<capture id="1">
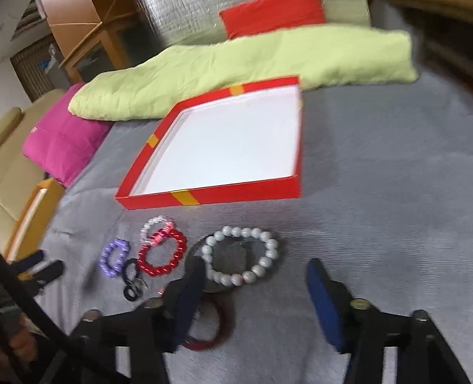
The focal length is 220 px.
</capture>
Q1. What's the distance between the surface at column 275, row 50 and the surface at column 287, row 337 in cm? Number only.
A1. 48.5

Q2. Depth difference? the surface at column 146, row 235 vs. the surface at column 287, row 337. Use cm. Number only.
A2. 12.2

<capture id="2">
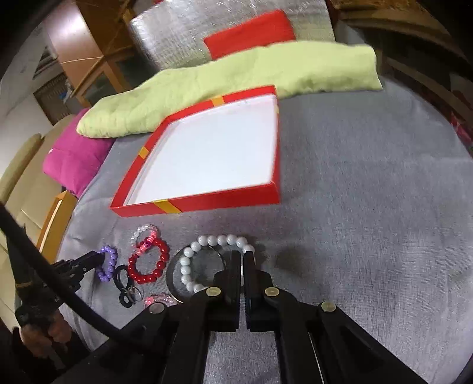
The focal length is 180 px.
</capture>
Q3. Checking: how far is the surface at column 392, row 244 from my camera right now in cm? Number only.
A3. 11.1

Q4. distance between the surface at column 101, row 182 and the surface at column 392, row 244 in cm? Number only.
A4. 58.4

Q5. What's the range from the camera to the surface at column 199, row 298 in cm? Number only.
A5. 7.2

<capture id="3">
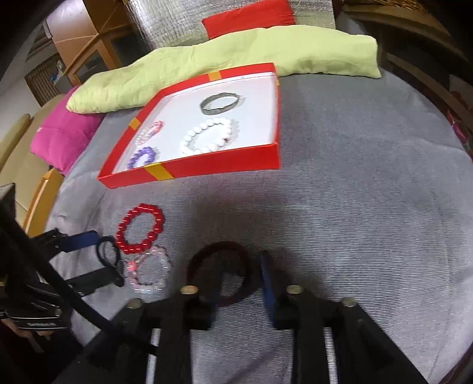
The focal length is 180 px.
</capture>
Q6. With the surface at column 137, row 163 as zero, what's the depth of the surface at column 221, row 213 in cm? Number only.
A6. -8.1

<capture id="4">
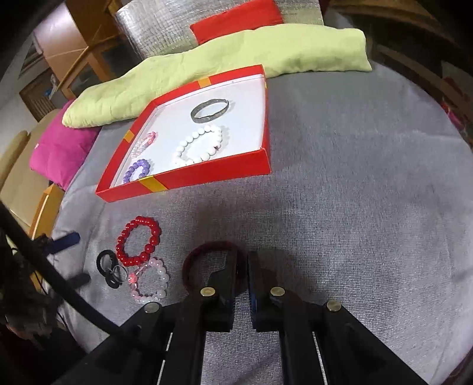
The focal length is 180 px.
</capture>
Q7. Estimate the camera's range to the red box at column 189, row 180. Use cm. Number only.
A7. 17.8

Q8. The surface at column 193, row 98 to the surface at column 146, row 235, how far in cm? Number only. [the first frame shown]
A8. 30.8

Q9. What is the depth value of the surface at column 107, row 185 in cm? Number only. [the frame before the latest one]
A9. 22.3

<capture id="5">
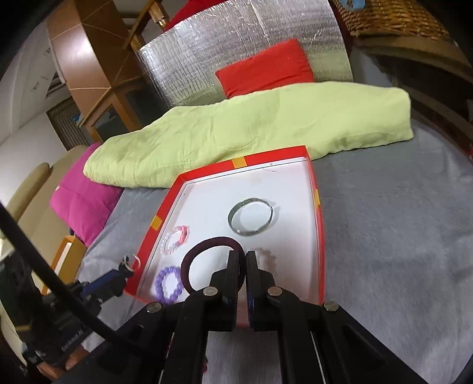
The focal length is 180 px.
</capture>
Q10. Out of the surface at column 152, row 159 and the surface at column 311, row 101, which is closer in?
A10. surface at column 311, row 101

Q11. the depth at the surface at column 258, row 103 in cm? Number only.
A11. 34.2

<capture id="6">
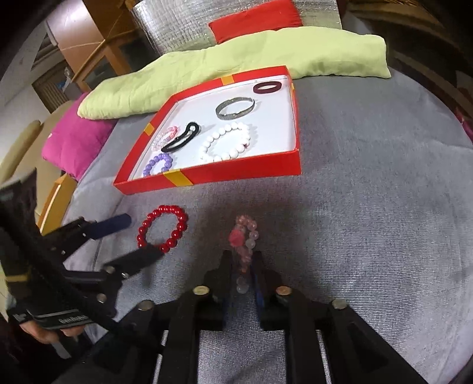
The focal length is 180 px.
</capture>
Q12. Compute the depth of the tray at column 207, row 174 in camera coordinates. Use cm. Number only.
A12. 17.8

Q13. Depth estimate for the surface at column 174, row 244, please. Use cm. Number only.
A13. 16.1

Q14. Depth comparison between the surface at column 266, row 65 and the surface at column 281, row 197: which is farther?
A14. surface at column 266, row 65

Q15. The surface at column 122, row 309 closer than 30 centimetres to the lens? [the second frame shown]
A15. Yes.

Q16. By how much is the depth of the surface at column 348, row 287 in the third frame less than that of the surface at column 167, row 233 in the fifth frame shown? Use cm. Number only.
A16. 19.9

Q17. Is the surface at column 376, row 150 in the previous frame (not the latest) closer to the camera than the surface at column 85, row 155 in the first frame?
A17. Yes.

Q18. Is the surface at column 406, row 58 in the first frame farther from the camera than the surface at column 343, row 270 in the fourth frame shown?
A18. Yes.

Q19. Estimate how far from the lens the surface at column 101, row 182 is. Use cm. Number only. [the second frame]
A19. 38.6

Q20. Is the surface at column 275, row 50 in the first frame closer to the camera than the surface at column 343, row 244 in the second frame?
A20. No.

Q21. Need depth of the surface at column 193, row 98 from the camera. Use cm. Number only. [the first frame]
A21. 43.2

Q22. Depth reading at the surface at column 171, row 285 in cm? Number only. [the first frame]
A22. 9.0

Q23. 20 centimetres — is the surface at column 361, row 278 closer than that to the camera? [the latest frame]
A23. Yes.

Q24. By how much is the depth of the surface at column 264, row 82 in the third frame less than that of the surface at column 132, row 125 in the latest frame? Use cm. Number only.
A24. 15.6

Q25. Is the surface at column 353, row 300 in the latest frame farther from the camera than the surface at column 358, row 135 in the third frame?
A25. No.

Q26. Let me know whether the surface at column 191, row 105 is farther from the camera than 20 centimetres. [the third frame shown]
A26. Yes.

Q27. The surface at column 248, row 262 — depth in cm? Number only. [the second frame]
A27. 10.5

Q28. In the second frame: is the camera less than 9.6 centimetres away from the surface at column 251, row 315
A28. Yes.

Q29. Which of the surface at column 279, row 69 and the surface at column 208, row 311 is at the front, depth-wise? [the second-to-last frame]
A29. surface at column 208, row 311

